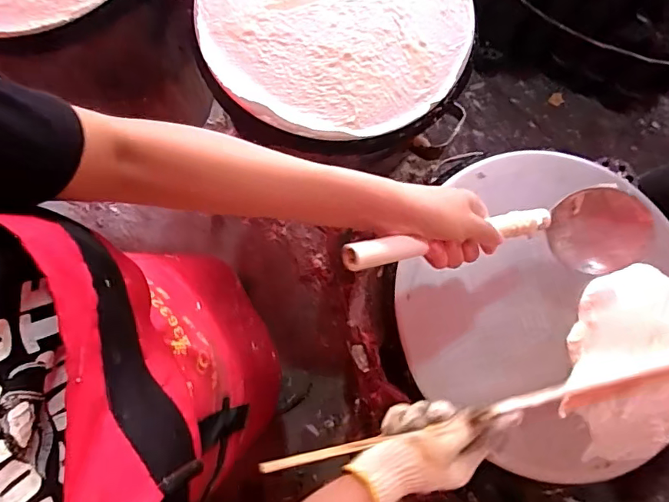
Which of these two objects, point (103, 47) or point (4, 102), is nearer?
point (4, 102)

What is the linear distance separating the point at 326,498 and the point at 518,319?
0.292 meters

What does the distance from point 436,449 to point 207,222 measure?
1.159 metres

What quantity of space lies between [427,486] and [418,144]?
0.458 m

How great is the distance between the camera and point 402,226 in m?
0.389

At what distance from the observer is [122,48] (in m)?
0.681

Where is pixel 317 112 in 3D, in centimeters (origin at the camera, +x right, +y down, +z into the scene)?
(-2.2, -18.1, 61.2)

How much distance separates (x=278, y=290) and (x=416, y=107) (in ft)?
3.140

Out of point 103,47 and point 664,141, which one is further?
point 664,141

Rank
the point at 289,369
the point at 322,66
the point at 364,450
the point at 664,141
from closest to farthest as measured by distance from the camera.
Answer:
the point at 364,450 < the point at 322,66 < the point at 289,369 < the point at 664,141

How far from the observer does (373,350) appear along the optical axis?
2.662 ft

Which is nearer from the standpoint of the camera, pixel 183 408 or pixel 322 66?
pixel 183 408

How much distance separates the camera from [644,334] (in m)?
0.566

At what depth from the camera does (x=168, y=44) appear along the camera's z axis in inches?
31.27

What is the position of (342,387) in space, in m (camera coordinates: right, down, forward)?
(0.023, 0.369, 1.380)

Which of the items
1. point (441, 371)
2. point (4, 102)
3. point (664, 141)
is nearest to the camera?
point (4, 102)

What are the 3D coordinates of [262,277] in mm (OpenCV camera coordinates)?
(-225, 78, 1512)

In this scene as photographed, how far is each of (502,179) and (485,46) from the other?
3.732 ft

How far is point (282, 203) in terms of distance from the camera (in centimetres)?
38.3

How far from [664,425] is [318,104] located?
55.8cm

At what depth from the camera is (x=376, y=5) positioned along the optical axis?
641 mm

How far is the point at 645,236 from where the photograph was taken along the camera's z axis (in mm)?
481

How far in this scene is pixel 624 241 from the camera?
49.4cm
